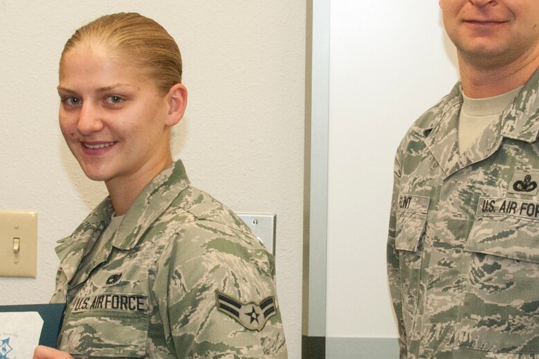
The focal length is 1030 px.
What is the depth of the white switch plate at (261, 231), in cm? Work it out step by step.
Opposite edges: (269, 214), (269, 254)
True size ≈ 8.1 cm
Size in the image = 254 - 214 = 40 px
Depth = focal length × true size / size in the image = 1030 × 8.1 / 40 = 208.6 cm
